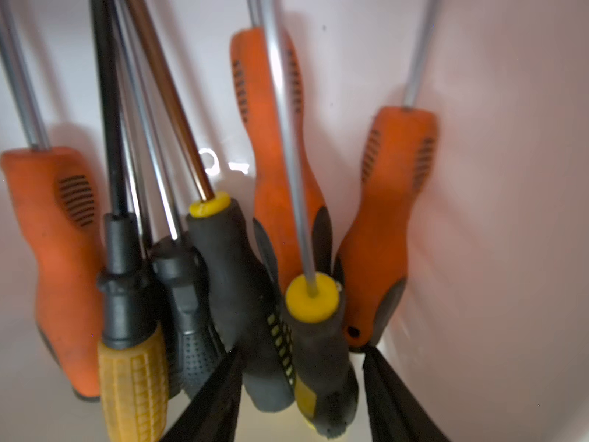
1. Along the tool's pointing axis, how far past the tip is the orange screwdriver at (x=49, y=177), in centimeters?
Approximately 1.5 cm
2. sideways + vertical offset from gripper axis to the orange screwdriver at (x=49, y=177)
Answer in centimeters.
Left: 8.6 cm and up: 6.4 cm
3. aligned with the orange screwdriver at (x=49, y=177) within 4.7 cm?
No
